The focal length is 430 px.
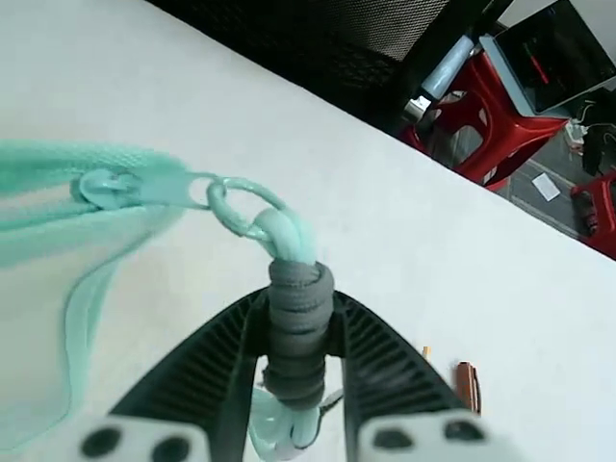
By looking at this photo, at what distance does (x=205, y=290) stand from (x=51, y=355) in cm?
9.8

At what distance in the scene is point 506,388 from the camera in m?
0.358

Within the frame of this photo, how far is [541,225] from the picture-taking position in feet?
1.483

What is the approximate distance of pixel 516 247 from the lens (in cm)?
42.8

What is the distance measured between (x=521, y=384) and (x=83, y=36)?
0.467 metres

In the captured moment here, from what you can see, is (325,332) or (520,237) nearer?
(325,332)

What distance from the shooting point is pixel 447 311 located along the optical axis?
0.369 m

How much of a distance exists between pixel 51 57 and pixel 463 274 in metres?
0.388

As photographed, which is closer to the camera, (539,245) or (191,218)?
(191,218)

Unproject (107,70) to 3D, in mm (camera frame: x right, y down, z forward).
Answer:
(-173, -131, 356)

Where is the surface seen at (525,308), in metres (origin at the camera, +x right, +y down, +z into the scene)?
(0.189, 0.071, 0.400)

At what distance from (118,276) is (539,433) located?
344 millimetres

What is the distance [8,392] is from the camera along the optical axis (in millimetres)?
243

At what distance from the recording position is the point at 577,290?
1.418 feet

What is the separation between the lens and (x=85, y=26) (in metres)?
0.367

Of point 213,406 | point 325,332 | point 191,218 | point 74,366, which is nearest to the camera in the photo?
point 213,406

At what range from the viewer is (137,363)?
272 mm
